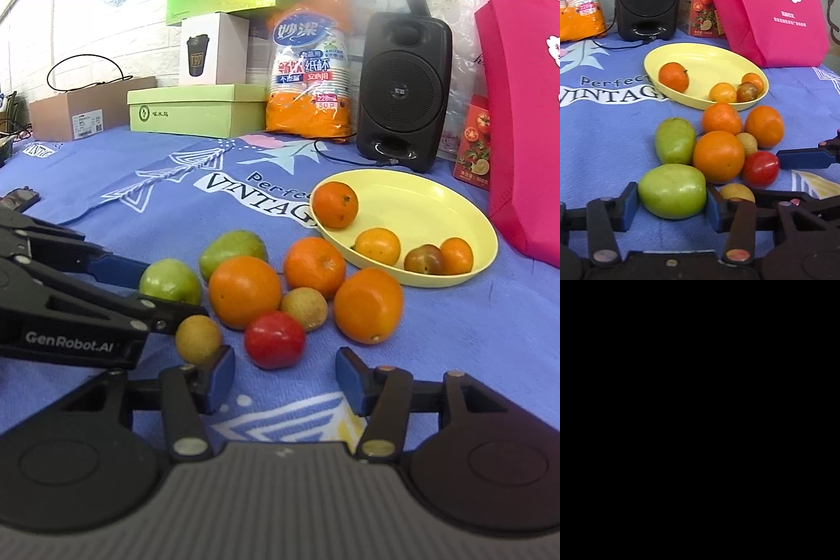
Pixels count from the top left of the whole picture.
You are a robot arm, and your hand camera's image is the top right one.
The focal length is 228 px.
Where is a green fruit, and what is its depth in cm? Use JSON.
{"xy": [672, 191], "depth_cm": 13.8}
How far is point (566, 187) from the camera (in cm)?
16.1
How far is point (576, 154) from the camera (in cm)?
19.0
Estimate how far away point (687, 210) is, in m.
0.139
